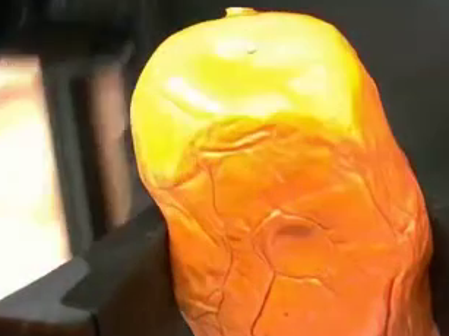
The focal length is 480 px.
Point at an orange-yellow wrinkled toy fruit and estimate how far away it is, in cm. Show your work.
Pixel: (283, 189)
Endpoints: (169, 245), (412, 174)
Apparent span = √((412 - 169)² + (245 - 174)²) = 253 px
Physical span ≈ 4.7 cm
Depth = focal length × physical span / apparent span = 480 × 4.7 / 253 = 8.9 cm
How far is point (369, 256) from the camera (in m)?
0.08
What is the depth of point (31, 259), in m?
0.27
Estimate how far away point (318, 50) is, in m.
0.09
